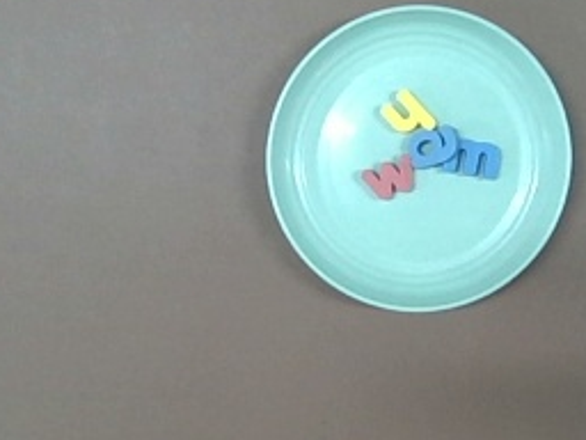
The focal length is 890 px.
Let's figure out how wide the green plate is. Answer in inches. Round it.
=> 8 in
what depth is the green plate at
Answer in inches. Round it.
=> 24 in
